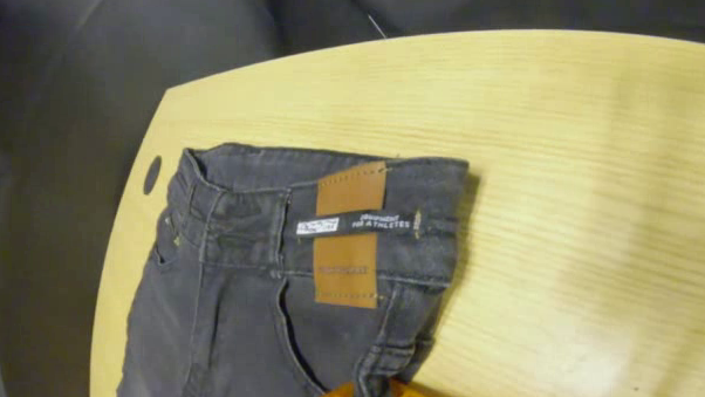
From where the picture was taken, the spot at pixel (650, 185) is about 8.6 cm away.
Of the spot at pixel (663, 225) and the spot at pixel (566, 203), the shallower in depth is the spot at pixel (663, 225).
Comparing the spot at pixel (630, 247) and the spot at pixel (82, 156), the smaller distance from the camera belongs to the spot at pixel (630, 247).
